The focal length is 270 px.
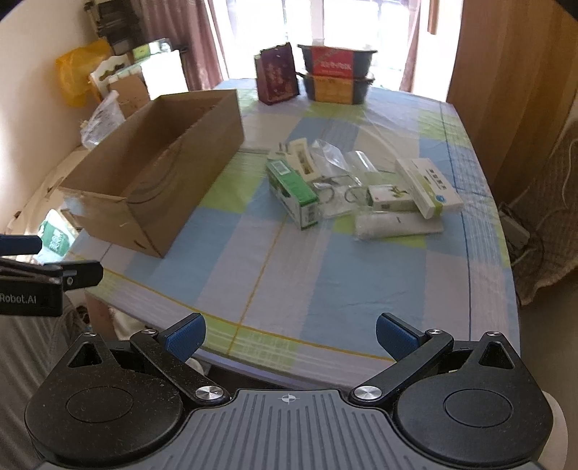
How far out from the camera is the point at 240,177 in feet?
1.615

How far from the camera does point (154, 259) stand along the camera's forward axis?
39.3cm

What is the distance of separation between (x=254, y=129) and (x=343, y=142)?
21.5 cm

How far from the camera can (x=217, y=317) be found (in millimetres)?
333

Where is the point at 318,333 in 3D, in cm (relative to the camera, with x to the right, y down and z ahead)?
(3.8, 9.9, 31.3)

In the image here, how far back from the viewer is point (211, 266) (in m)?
0.380

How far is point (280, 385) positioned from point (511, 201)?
1.108 m

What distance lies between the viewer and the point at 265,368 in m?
0.294

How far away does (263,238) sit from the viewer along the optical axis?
403mm

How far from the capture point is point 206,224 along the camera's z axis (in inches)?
16.84

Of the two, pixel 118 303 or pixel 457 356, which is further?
pixel 118 303

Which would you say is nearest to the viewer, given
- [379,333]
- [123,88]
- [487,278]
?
[379,333]

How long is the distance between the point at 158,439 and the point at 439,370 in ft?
0.290

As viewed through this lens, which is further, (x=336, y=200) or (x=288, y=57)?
(x=288, y=57)

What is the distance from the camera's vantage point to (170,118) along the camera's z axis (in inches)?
21.88

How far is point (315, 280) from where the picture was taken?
0.356m

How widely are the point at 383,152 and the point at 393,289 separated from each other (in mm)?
316

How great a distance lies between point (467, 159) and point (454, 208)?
0.254 m

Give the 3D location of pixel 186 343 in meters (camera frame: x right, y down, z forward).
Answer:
(-0.044, 0.040, 0.107)

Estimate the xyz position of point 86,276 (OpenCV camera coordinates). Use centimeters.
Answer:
(-14.0, 1.8, 15.0)

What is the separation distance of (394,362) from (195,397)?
11.33 inches

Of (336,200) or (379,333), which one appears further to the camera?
(336,200)

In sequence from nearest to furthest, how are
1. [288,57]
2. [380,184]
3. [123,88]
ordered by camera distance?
[380,184] → [288,57] → [123,88]
